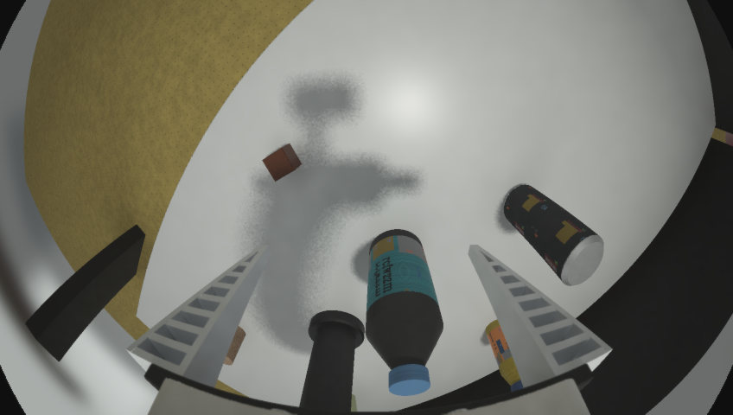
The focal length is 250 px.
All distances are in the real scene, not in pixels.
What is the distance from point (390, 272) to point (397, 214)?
83 mm

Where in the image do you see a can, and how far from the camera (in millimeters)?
[555,234], 174 millimeters

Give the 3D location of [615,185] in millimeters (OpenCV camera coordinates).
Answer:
(397, -35, 251)

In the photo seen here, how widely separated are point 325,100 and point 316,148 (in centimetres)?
5.2

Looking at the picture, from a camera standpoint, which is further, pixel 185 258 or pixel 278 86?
pixel 185 258

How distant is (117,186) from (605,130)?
8.031 ft

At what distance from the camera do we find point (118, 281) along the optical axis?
4.058 feet

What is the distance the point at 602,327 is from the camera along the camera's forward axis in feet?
1.11

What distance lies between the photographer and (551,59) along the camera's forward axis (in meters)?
0.20

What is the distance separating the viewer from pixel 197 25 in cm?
82.6

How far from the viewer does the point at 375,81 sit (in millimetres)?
226

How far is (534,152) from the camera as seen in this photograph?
0.804ft

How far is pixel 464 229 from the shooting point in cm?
28.9

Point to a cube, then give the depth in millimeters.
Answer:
[282, 162], 236 millimeters

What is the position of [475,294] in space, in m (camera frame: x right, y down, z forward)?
(0.165, 0.131, 0.333)

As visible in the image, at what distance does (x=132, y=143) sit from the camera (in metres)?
1.08

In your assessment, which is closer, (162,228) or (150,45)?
(162,228)

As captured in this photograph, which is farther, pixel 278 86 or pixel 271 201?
pixel 271 201

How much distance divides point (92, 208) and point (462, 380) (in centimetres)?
298.3

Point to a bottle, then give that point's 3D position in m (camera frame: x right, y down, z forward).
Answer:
[402, 309], at (0.027, 0.078, 0.177)
